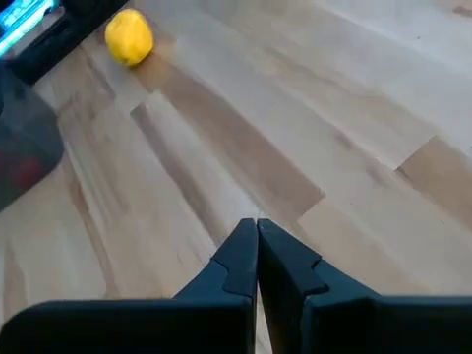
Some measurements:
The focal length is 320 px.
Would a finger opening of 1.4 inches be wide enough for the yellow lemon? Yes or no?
no
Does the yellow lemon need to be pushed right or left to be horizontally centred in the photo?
right
